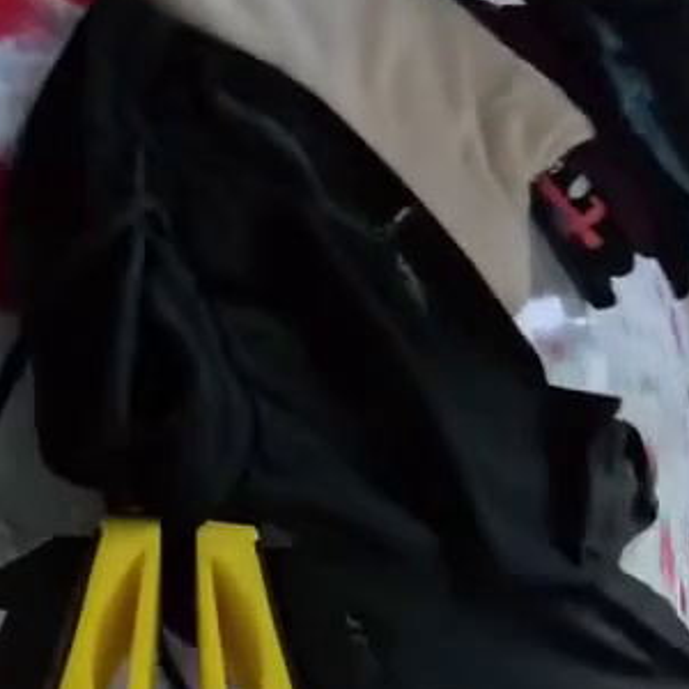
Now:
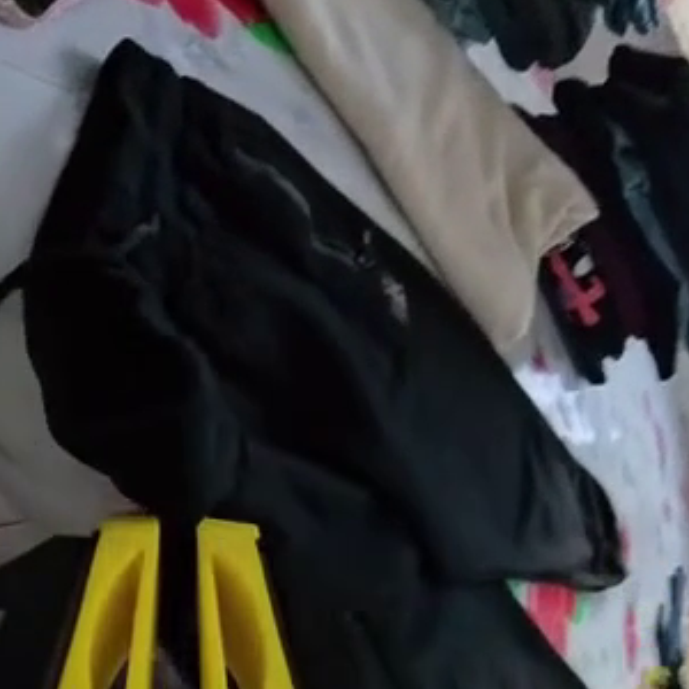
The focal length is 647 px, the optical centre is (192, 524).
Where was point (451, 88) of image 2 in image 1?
[394, 12]
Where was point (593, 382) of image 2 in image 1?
[602, 305]
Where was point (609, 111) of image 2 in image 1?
[591, 4]
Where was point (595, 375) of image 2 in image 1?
[603, 298]
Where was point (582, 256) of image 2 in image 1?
[576, 177]
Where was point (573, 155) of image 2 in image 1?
[554, 65]
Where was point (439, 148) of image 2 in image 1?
[389, 93]
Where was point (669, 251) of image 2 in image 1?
[679, 164]
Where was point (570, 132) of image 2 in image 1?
[548, 37]
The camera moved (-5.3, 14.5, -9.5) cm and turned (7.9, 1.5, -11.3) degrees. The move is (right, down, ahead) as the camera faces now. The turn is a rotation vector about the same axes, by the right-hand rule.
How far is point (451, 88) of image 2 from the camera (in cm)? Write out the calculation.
Same point in image 1: (394, 12)
Lens distortion: too large to triangulate
Depth by eye ≈ 55.6 cm
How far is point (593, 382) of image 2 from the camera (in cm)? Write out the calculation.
Same point in image 1: (602, 305)
Lens distortion: too large to triangulate
Depth by eye ≈ 87.6 cm
